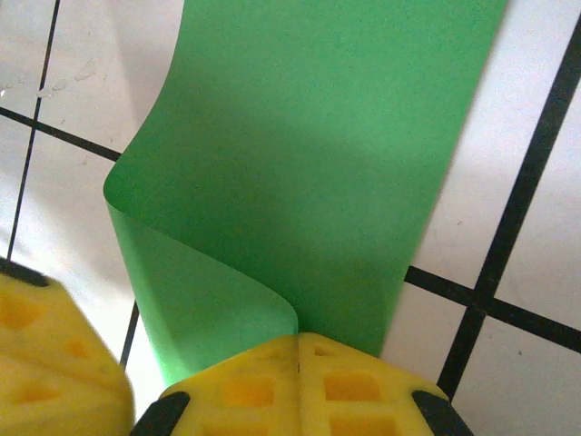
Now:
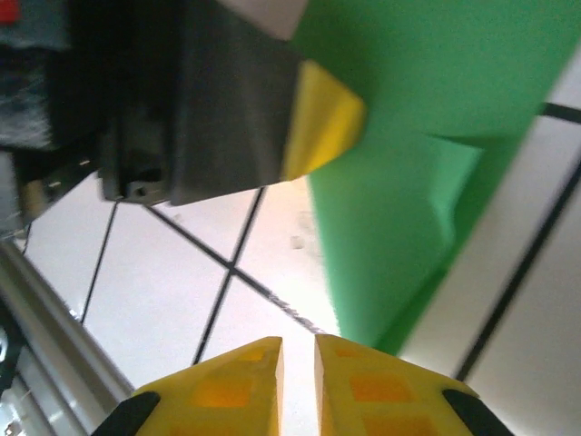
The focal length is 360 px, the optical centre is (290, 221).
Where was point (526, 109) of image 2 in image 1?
[391, 274]
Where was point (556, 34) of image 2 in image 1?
[412, 183]
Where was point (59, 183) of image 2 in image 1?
moved
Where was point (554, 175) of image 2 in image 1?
[431, 363]
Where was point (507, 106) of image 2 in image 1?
[370, 268]
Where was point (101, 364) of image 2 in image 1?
out of view
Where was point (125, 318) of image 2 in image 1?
out of view
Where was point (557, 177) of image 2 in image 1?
[435, 366]
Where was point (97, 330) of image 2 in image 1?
out of view
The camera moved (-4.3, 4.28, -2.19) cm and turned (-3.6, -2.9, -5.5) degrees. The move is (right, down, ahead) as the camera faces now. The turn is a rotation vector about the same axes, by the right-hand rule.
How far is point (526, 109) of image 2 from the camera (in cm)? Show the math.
Match in image 1: (391, 274)
Lens distortion: small
Corrected for the turn = (391, 274) rotated by (3.6, 2.9, 5.5) degrees = (405, 262)
Parallax in y = 262 − 109 = 153 px
Pixels from centre = 262 − 221 = 41 px
Depth = (focal length × move down − pixels from centre × move ahead) / parallax = (360 × 4.28 − 41 × (-2.19)) / 153 = (1540.8 − (-89.79)) / 153 = 1630.59 / 153 = 10.7 cm
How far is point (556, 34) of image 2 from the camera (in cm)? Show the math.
Match in image 1: (412, 183)
Lens distortion: small
Corrected for the turn = (412, 183) rotated by (3.6, 2.9, 5.5) degrees = (438, 172)
Parallax in y = 172 − 34 = 138 px
Pixels from centre = 172 − 221 = -49 px
Depth = (focal length × move down − pixels from centre × move ahead) / parallax = (360 × 4.28 − (-49) × (-2.19)) / 138 = (1540.8 − 107.31) / 138 = 1433.49 / 138 = 10.4 cm
